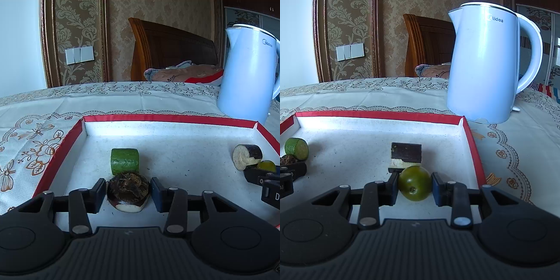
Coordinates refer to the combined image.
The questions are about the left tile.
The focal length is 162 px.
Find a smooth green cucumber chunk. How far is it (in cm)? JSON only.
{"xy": [125, 160], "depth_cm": 16.6}
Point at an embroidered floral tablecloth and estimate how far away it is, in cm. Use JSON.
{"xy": [22, 138], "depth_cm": 26.4}
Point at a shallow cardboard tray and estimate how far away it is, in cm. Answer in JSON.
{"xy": [170, 119], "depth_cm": 24.1}
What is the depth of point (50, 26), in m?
0.59
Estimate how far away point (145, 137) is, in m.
0.25
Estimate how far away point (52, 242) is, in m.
0.05
